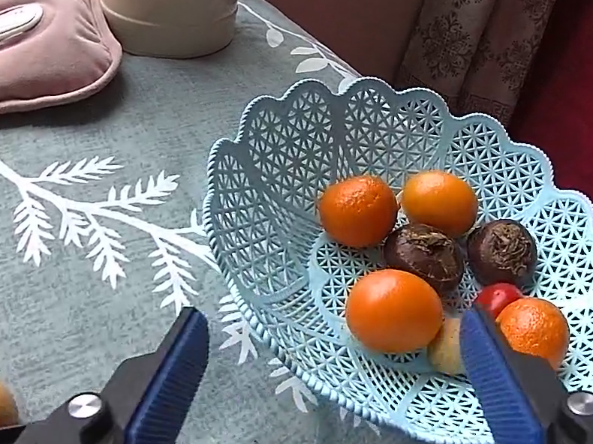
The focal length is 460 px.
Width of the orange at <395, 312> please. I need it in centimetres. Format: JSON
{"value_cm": 4.2}

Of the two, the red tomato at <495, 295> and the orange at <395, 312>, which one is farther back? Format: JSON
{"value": "red tomato"}

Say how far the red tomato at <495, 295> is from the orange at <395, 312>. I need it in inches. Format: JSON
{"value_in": 2.6}

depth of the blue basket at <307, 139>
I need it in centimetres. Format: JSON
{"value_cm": 25.9}

